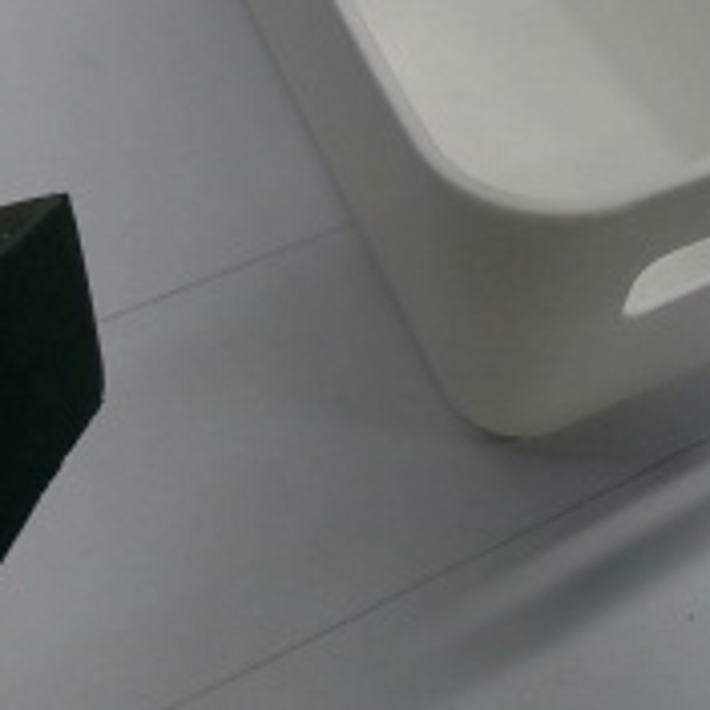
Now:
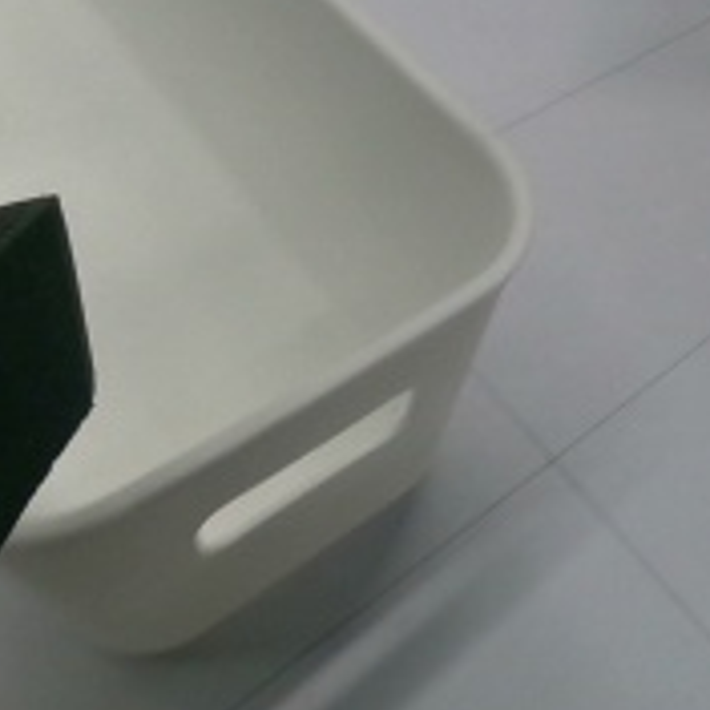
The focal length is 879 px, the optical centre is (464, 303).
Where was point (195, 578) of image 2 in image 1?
[597, 346]
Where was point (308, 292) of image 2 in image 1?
[662, 154]
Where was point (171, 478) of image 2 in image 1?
[660, 188]
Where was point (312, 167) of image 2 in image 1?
[701, 18]
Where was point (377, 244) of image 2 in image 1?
out of view
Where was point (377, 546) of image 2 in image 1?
out of view
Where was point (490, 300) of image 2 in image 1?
out of view
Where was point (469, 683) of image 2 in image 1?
out of view
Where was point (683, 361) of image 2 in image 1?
out of view
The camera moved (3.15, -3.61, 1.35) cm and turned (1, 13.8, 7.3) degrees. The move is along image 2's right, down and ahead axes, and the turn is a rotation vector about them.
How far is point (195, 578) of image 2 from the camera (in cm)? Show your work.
In image 1: (597, 346)
Lens distortion: small
Corrected for the turn = (597, 346) rotated by (-1, -13.8, -7.3) degrees = (390, 357)
Shift in y = 357 - 578 = -221 px
Pixels from centre = 357 - 303 = 54 px
Depth = (focal length × move down - pixels from centre × move ahead) / shift = (879 × (-3.61) - 54 × 1.35) / (-221) = (-3173.19 - 72.9) / (-221) = -3246.09 / (-221) = 14.7 cm
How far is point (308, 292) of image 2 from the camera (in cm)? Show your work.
In image 1: (662, 154)
Lens distortion: small
Corrected for the turn = (662, 154) rotated by (-1, -13.8, -7.3) degrees = (428, 163)
Shift in y = 163 - 292 = -129 px
Pixels from centre = 163 - 303 = -140 px
Depth = (focal length × move down - pixels from centre × move ahead) / shift = (879 × (-3.61) - (-140) × 1.35) / (-129) = (-3173.19 - (-189)) / (-129) = -2984.19 / (-129) = 23.1 cm
